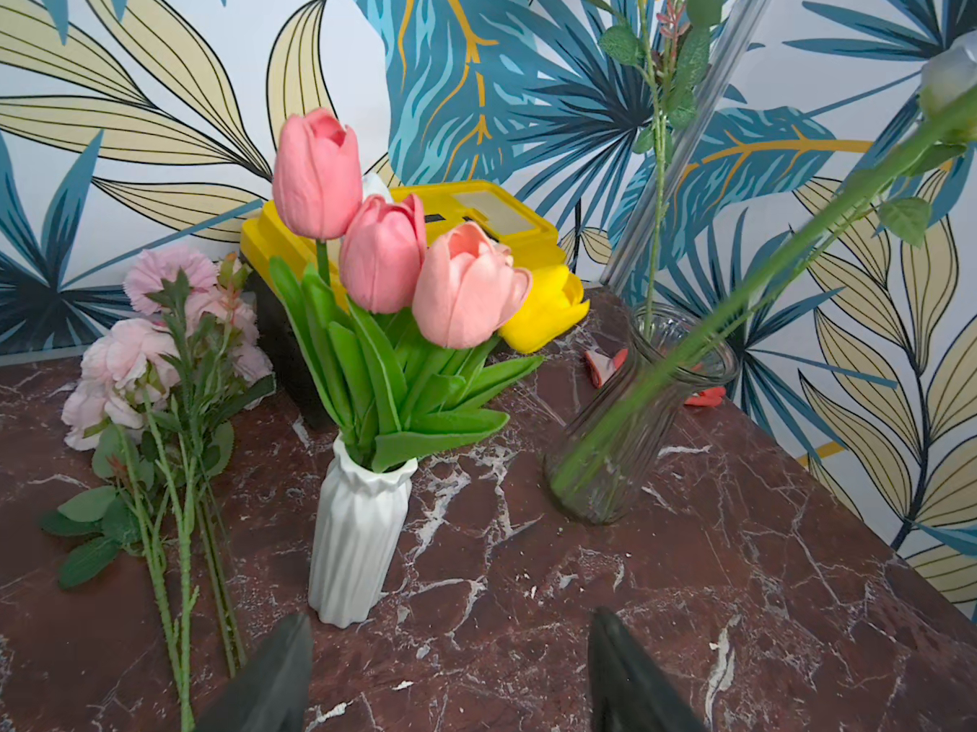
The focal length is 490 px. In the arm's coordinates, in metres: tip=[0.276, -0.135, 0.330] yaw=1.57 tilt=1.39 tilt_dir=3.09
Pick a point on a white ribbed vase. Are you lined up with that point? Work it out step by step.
White ribbed vase: at (359, 536)
Where the gripper would land if it went straight down: below the image
Error right in the image ≈ -0.006 m
Error up in the image ≈ 0.134 m
Image right, in the arm's axes = (cos(yaw), sin(yaw)) = (cos(1.57), sin(1.57)) = (0.001, 1.000)
Image up, in the arm's axes = (-sin(yaw), cos(yaw)) = (-1.000, 0.001)
Move = error right · image right + error up · image up = -0.006 · (0.001, 1.000) + 0.134 · (-1.000, 0.001) = (-0.134, -0.006) m
New position = tip + move = (0.276, -0.135) + (-0.134, -0.006) = (0.142, -0.141) m
Distance to move = √((-0.134)² + (-0.006)²) = 0.134 m
Lined up (within 0.02 m)? 0.134 ≥ 0.02, so no
